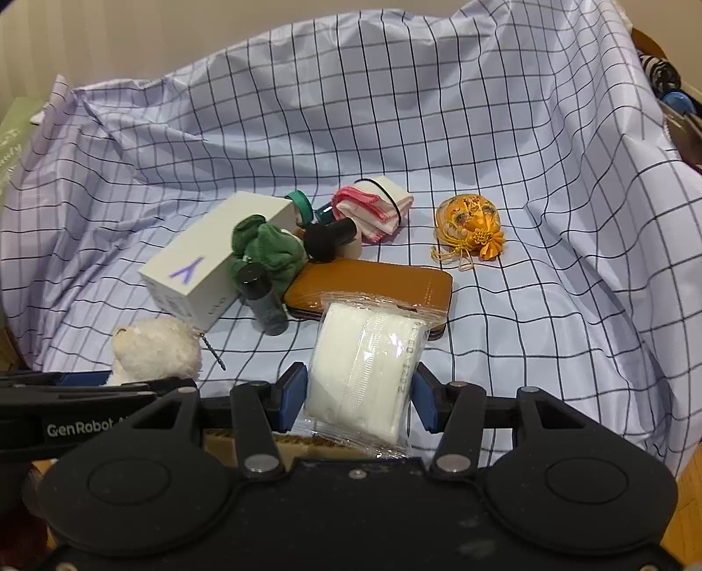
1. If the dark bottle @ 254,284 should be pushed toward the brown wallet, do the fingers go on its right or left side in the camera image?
left
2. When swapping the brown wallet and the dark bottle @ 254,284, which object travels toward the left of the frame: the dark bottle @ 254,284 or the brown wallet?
the brown wallet
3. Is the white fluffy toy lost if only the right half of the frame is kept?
yes
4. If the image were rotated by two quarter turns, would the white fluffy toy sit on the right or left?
right
